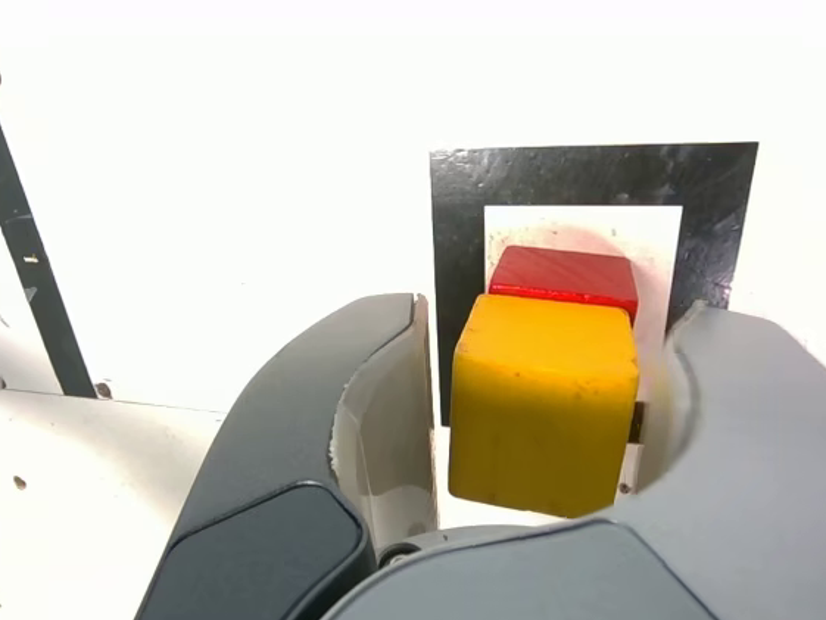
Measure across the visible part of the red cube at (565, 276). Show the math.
Real size ≈ 4.0 cm
Edges: (498, 264), (637, 289)
Apparent size = √((637 − 498)² + (289 − 264)²) = 141 px
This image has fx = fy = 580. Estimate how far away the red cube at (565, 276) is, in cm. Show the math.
Depth = focal length × real size ÷ apparent size = 580 × 4.0 ÷ 141 = 16.5 cm
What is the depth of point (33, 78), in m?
0.210
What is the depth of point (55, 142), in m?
0.219
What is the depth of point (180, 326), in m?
0.243
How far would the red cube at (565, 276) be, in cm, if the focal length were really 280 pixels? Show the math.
Depth = focal length × real size ÷ apparent size = 280 × 4.0 ÷ 141 = 7.9 cm
